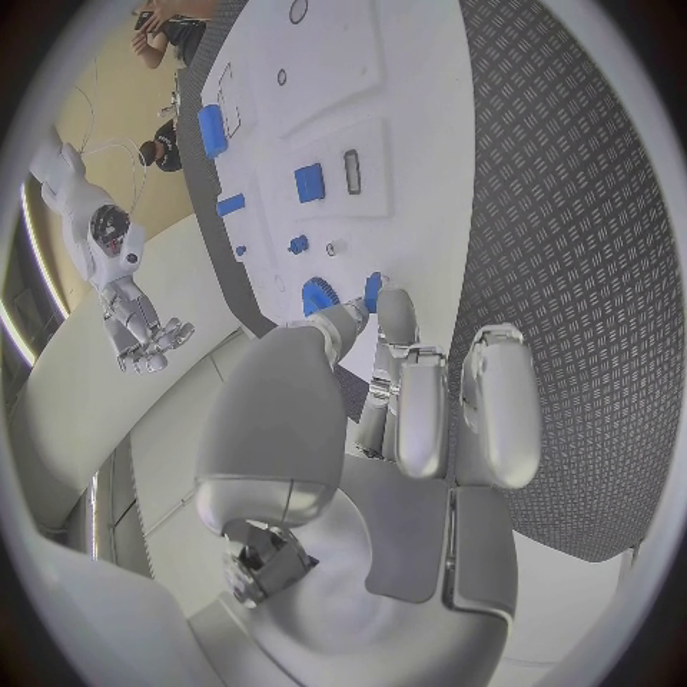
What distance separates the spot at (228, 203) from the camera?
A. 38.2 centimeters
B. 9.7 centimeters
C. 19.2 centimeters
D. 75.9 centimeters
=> C.
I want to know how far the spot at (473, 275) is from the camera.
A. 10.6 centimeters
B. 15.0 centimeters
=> A.
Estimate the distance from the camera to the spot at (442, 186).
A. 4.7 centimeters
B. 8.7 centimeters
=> B.
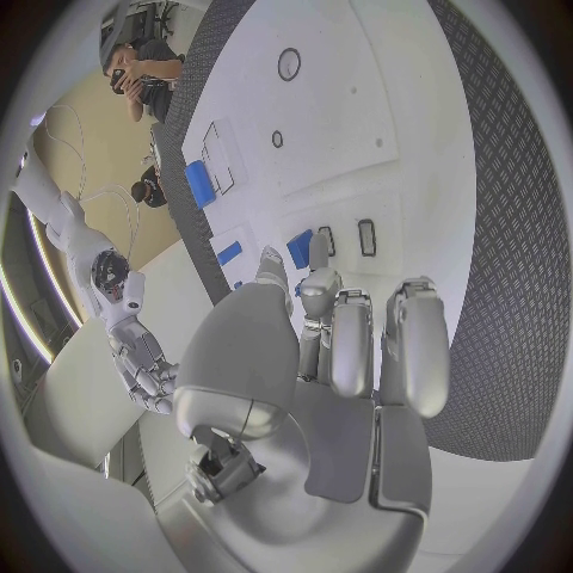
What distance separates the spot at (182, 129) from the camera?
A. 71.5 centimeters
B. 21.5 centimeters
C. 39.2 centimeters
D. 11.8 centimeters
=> B.
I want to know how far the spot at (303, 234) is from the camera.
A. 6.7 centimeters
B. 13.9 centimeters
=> B.
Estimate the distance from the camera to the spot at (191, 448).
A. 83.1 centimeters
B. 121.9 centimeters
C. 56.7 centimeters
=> A.
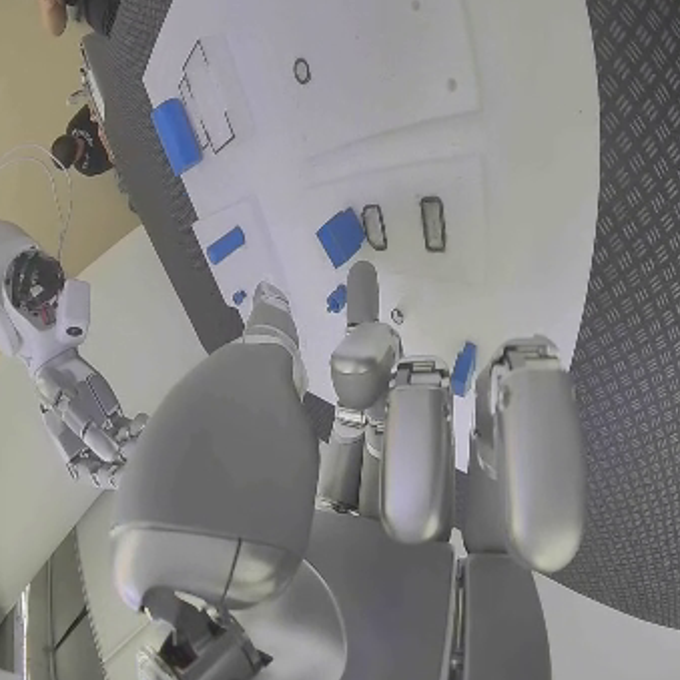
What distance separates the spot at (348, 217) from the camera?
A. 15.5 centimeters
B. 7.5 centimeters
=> A.
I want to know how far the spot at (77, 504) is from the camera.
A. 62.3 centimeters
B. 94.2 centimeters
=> B.
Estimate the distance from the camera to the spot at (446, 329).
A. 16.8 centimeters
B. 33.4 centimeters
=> A.
